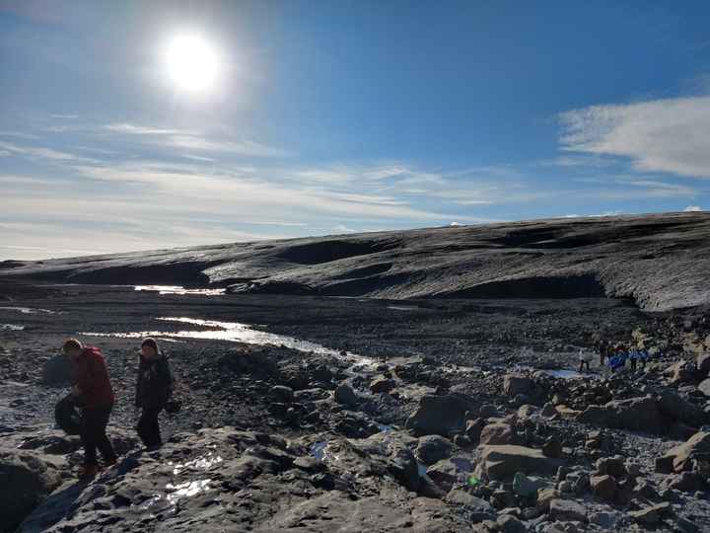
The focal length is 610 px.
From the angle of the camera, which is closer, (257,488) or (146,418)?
(257,488)

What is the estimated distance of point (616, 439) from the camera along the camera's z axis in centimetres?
1181

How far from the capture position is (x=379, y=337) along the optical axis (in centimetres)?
2966

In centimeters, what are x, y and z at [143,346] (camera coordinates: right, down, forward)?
(-316, 120, 913)

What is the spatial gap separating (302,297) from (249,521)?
154 feet

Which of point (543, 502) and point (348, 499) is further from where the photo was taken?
point (543, 502)

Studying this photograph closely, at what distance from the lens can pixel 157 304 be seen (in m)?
47.9

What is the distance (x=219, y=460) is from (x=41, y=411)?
797 centimetres

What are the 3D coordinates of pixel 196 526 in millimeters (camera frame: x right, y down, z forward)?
(-1640, 2692, 6336)

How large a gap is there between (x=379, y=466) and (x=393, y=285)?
4644 cm

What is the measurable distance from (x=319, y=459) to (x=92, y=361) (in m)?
3.57

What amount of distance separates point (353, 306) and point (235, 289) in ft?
77.8

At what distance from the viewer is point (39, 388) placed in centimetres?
1630

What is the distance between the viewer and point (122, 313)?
40.9 m

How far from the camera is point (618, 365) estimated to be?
780 inches

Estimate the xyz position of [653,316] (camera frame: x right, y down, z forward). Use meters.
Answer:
(16.36, 2.73, 33.53)

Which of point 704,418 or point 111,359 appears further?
point 111,359

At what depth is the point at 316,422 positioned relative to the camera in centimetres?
1369

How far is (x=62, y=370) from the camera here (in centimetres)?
1720

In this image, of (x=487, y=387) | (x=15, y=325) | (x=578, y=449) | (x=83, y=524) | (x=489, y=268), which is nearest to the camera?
(x=83, y=524)

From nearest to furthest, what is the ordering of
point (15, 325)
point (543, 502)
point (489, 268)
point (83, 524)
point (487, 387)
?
point (83, 524)
point (543, 502)
point (487, 387)
point (15, 325)
point (489, 268)

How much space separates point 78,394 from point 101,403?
33 centimetres

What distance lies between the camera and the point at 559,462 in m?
10.4
